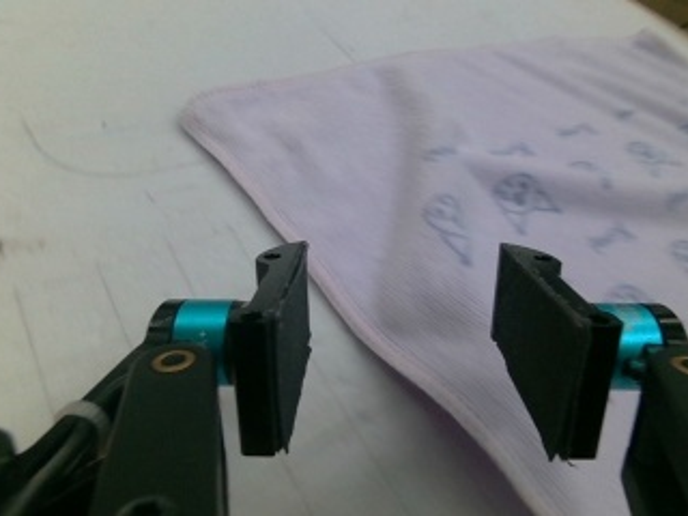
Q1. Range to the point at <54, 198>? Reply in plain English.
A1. The point at <54, 198> lies at roughly 14.3 cm from the camera.

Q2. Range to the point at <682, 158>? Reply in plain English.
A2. The point at <682, 158> lies at roughly 25.5 cm from the camera.

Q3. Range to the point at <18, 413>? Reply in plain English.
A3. The point at <18, 413> lies at roughly 10.5 cm from the camera.

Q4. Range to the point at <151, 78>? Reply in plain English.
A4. The point at <151, 78> lies at roughly 19.0 cm from the camera.

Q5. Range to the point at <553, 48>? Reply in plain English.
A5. The point at <553, 48> lies at roughly 30.9 cm from the camera.

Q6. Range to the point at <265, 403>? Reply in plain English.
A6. The point at <265, 403> lies at roughly 7.4 cm from the camera.

